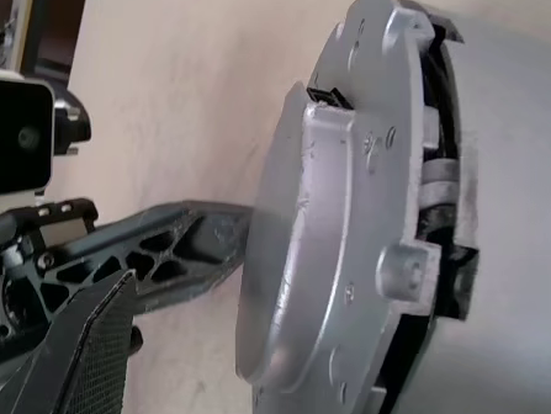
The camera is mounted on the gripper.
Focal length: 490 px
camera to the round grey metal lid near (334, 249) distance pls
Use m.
I'd say 0.077 m.
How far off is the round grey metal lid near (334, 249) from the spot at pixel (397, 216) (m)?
Best guess: 0.017 m.
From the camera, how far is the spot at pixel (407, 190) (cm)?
I'd estimate 6.2 cm.
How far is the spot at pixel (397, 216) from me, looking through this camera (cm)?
Roughly 6.3 cm from the viewpoint.
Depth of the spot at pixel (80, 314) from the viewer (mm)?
The spot at pixel (80, 314) sits about 81 mm away.
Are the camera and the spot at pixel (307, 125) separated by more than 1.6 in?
Yes
